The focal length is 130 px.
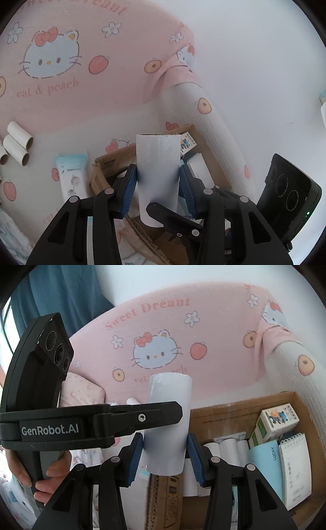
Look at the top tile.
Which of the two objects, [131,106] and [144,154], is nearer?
[144,154]

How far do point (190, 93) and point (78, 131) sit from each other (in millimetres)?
390

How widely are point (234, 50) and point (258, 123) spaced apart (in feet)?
1.022

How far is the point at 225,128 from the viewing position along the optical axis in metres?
0.379

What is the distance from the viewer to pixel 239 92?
1.313 ft

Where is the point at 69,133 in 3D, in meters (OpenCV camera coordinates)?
(-0.279, -0.005, 0.311)

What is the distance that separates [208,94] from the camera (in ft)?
1.574

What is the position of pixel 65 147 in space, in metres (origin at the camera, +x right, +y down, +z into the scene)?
(-0.276, 0.036, 0.286)

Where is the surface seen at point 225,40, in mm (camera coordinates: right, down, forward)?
(272, -404, 367)

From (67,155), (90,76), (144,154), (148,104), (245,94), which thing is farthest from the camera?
(148,104)

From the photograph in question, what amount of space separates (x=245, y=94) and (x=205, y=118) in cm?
21.1

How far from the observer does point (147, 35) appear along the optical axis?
33.1 centimetres

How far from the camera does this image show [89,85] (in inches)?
13.50

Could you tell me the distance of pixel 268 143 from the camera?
35.1 cm

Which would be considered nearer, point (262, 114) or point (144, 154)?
point (144, 154)

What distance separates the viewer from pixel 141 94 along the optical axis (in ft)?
1.641

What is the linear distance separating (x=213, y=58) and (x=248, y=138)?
0.359 m

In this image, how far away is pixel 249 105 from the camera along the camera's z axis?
0.386 m

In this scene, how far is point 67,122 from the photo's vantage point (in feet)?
1.045

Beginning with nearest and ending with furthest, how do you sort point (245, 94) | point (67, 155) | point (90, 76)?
point (67, 155)
point (90, 76)
point (245, 94)

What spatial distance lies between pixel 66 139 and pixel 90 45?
28.8cm

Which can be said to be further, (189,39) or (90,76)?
(189,39)

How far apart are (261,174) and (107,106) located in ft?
2.200
